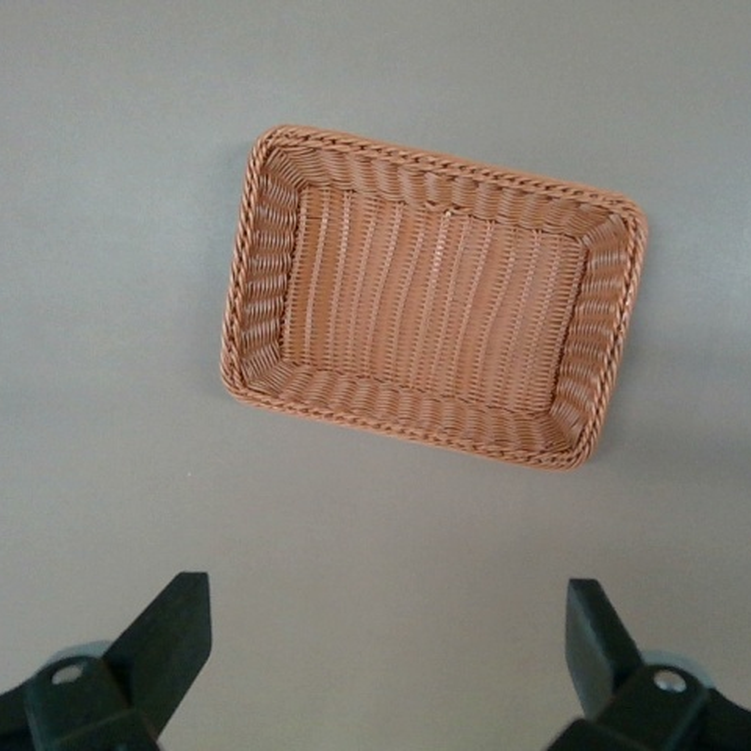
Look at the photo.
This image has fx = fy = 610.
Looking at this photo, what's the depth of the yellow woven tray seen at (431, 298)? Give it in centimeters.
Answer:
Around 58 cm.
Give me the in-plane correction for aiming the gripper at the yellow woven tray. Give it in centimeters.
Answer:
You'd go 1 cm right and 11 cm up.
